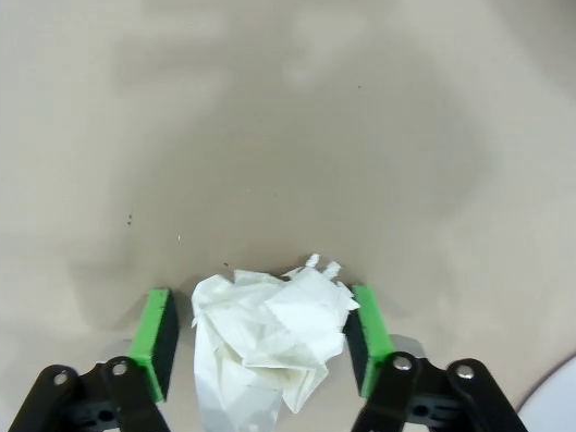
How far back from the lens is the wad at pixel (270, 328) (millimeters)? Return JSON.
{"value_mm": 119}

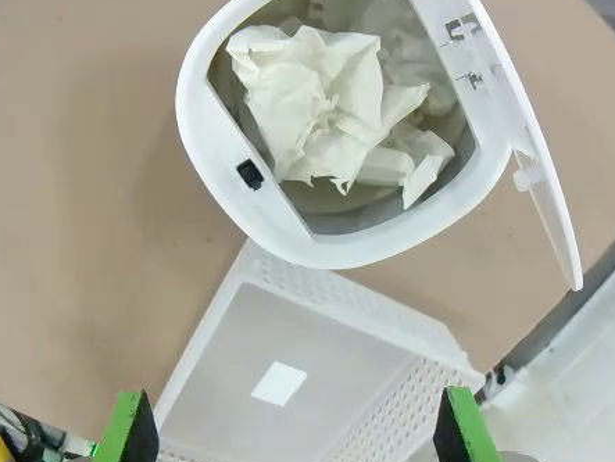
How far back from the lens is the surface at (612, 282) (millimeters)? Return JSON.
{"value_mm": 1418}

